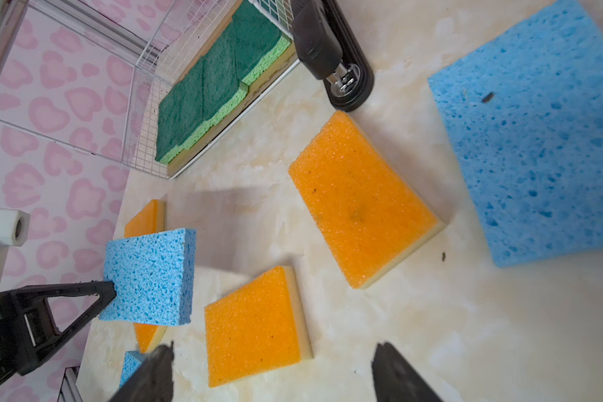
- Someone behind the camera has a finger on the orange sponge at pixel (374, 219). Should I tell them to slide it left or right to reach the blue sponge at pixel (578, 165)?
= right
- If a robot misplaced the orange sponge at pixel (374, 219) onto the blue sponge at pixel (578, 165)'s location, which direction in the image fixes it, right or left?
= left
